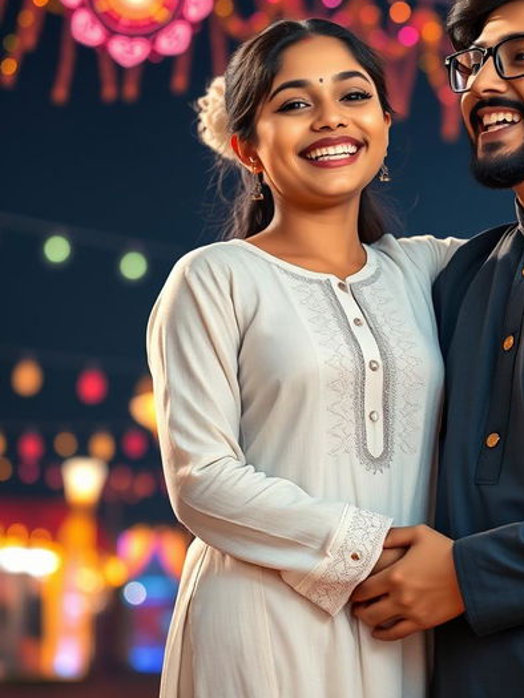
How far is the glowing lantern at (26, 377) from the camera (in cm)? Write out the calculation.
Opposite edges: (26, 357), (26, 397)
Actual size ≈ 32.6 cm
Apparent size = 397 - 357 = 40 px
Focal length ≈ 1510 px
Distance = focal length × actual size / apparent size = 1510 × 32.6 / 40 = 1230.7 cm
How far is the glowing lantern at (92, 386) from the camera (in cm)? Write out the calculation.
Opposite edges: (92, 367), (92, 405)
Actual size ≈ 34.7 cm
Apparent size = 405 - 367 = 38 px
Distance = focal length × actual size / apparent size = 1510 × 34.7 / 38 = 1378.9 cm
